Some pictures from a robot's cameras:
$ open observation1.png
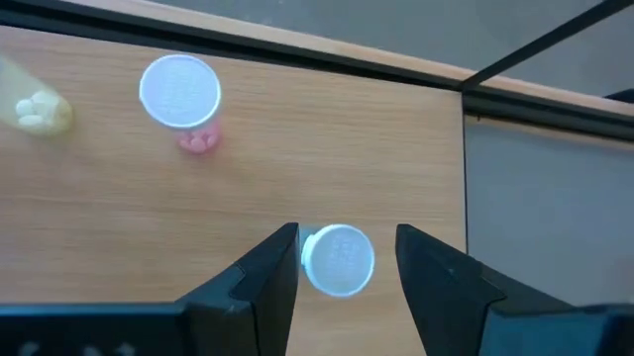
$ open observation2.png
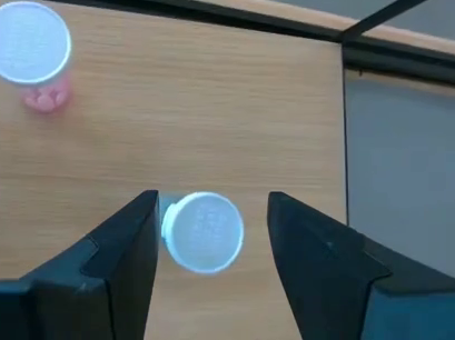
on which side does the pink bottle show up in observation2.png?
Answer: left
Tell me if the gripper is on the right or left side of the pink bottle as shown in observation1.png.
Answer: right
